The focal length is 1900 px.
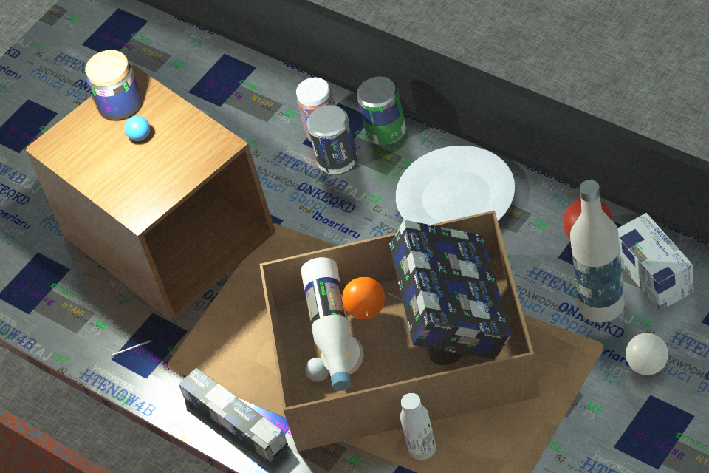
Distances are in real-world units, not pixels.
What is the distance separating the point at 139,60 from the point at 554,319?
1037 mm

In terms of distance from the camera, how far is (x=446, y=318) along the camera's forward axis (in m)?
2.954

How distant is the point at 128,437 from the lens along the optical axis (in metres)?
4.108

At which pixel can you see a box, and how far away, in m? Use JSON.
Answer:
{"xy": [233, 414], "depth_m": 3.078}

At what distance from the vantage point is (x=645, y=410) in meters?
3.005

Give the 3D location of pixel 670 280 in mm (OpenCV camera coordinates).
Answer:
(509, 71, 3072)

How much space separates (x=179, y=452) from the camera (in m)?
4.061

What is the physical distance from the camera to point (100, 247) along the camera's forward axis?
3.302 metres

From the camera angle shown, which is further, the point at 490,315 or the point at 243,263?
the point at 243,263

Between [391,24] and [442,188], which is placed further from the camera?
[391,24]

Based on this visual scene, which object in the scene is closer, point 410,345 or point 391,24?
point 410,345

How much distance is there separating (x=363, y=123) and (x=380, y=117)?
0.059 metres

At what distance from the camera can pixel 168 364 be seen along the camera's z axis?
10.543ft

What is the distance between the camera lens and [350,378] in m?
3.131

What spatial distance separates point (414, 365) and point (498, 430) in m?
0.190

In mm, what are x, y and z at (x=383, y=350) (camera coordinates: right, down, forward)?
(48, 189, 3155)

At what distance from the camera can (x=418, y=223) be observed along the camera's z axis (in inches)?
121.81

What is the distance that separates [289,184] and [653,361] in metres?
0.779
